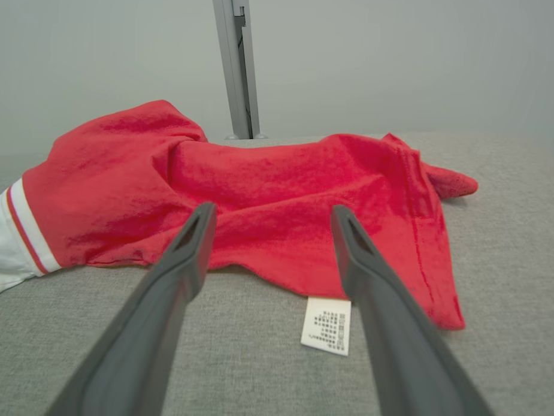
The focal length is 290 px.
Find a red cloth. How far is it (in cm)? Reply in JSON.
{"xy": [132, 169], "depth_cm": 22.0}
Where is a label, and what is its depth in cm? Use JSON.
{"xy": [327, 316], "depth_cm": 16.7}
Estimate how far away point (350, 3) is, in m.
0.532
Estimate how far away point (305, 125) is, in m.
0.667
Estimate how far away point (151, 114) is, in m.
0.287
